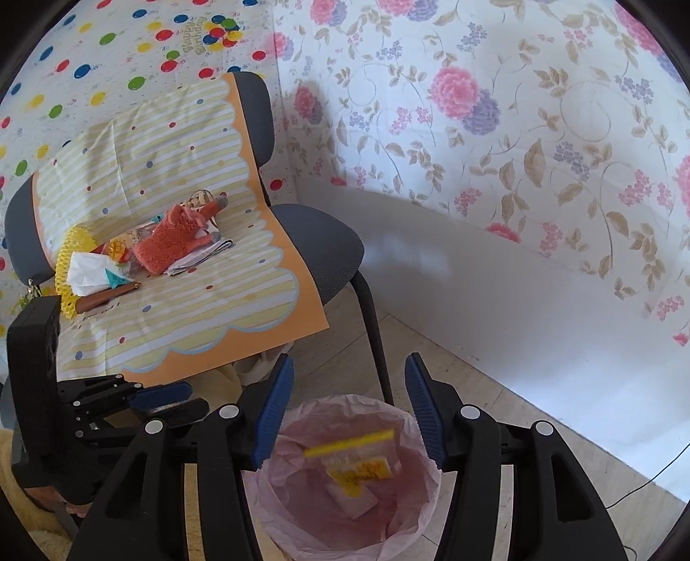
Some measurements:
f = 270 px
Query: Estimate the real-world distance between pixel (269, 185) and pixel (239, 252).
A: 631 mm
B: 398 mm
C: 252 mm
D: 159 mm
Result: A
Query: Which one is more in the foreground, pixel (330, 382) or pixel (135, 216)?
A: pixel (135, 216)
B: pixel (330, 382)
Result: A
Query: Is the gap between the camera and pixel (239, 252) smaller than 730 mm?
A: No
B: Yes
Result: B
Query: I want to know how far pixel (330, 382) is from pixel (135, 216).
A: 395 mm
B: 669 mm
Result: B
